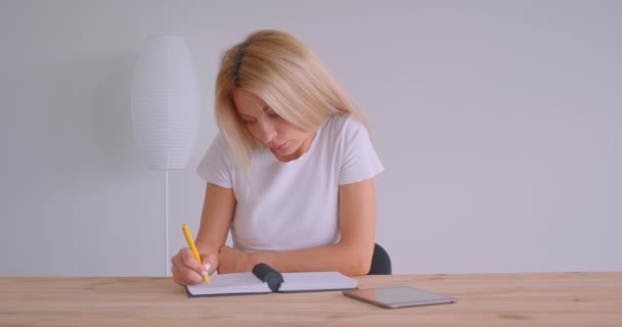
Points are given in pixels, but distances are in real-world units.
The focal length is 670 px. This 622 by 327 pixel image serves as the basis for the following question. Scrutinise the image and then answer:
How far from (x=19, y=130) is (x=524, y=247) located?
2711mm

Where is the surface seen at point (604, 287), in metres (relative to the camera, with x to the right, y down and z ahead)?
(0.60, 0.25, 1.38)

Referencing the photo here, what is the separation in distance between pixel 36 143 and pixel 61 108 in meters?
0.23

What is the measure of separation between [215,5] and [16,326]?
8.75 feet

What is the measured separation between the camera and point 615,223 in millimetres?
3502

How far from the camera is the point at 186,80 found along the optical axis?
3.22m

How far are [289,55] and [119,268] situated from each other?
2.17 meters

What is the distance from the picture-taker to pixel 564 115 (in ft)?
11.3

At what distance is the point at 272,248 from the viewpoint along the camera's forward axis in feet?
6.40

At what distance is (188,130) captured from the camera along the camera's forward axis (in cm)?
323

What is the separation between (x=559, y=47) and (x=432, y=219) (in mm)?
1101

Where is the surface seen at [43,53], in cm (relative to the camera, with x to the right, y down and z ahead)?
(-140, -58, 351)

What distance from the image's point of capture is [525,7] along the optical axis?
3449 millimetres

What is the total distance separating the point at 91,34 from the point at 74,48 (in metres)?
0.12

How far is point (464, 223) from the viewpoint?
349 centimetres

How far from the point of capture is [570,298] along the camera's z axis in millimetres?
1248

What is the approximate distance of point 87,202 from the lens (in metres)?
3.52

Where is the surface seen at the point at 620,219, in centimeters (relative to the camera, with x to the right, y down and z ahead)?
(161, 29, 350)
